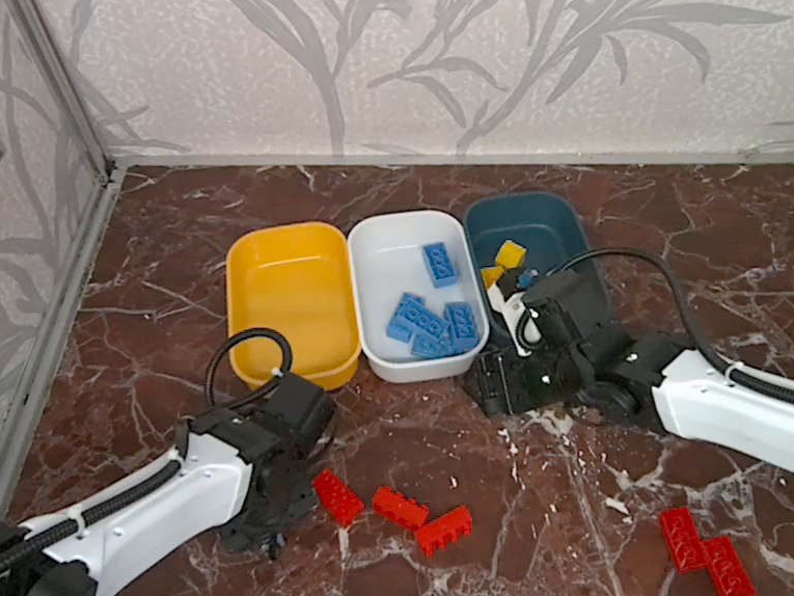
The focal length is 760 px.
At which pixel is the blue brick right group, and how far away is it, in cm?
(439, 261), 107.4 cm
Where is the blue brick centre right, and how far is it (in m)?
(412, 316), 0.992 m
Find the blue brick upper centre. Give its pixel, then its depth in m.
(423, 346), 1.004 m
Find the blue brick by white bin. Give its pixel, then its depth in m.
(461, 318), 1.009 m
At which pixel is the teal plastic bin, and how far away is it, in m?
(551, 227), 1.125 m
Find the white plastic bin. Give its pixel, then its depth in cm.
(388, 261), 109.4 cm
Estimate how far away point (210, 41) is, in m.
1.102
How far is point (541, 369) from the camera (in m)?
0.762
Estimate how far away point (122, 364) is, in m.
0.996
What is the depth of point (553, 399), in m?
0.760
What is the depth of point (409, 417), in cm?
95.4
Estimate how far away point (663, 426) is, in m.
0.630
